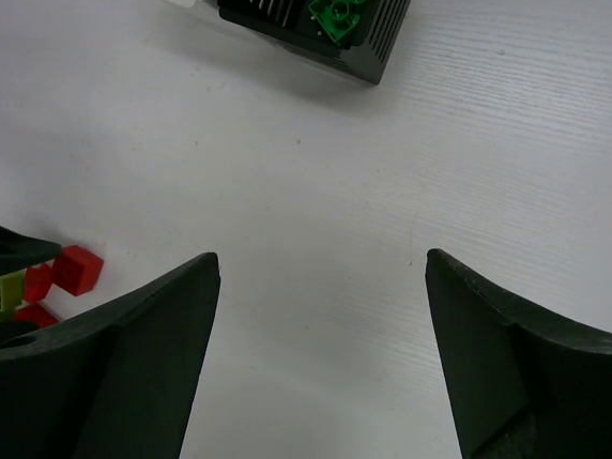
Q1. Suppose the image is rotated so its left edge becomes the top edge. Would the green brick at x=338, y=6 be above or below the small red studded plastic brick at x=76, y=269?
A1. Below.

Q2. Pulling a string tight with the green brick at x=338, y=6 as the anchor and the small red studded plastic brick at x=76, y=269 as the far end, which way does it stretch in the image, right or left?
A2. Left.

